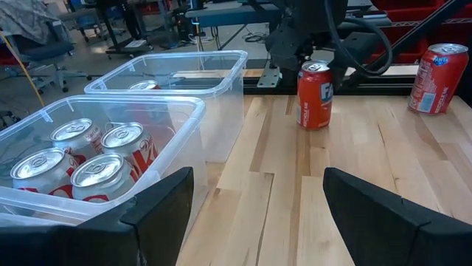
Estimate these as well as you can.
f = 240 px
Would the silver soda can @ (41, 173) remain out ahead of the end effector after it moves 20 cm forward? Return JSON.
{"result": false}

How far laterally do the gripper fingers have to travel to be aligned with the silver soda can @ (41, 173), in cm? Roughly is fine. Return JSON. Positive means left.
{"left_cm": 23}

